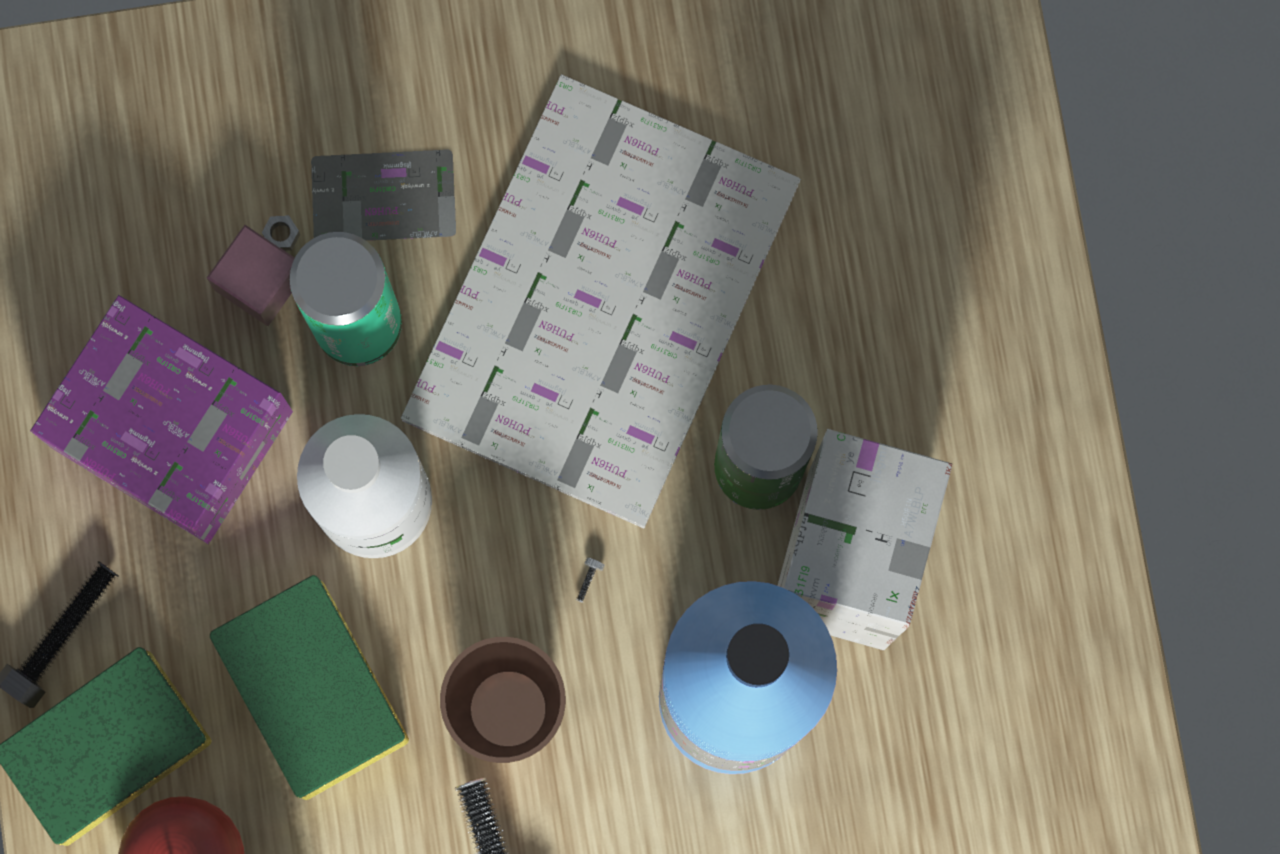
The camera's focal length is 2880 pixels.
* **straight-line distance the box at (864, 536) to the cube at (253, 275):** 40 centimeters
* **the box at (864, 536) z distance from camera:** 155 centimeters
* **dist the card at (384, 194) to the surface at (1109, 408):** 46 centimeters
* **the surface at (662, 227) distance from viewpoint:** 173 centimeters
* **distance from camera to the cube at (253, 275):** 169 centimeters
